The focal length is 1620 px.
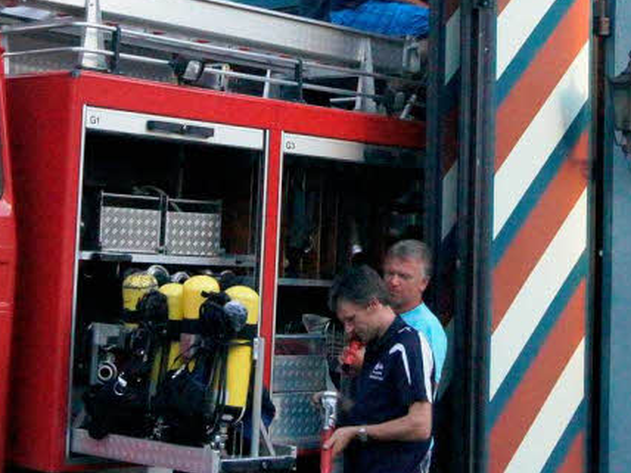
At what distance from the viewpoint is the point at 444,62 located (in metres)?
7.43

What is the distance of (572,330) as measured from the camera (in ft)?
25.2

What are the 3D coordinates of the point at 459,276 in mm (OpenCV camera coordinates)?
(642, 177, 7255)

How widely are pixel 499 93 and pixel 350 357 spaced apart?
1.51 meters

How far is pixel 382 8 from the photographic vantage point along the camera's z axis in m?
8.37

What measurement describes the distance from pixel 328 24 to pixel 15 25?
1.53 metres

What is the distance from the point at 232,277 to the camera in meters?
6.86

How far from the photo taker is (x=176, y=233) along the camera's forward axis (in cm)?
676

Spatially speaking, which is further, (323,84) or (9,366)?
(323,84)

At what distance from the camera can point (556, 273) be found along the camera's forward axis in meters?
7.62

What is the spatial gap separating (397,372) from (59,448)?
133 cm

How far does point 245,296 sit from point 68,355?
0.75 meters

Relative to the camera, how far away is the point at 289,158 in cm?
727

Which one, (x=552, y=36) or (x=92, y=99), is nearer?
(x=92, y=99)

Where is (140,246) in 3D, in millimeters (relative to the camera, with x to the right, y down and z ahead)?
(-711, 41, 6611)

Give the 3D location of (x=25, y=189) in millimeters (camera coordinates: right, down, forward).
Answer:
(-1141, -186, 6385)

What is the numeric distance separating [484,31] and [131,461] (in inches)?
101

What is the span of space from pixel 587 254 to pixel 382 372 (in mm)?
2016

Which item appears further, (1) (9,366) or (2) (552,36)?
(2) (552,36)

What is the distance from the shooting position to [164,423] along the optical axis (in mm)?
6258

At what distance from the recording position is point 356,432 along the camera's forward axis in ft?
19.9
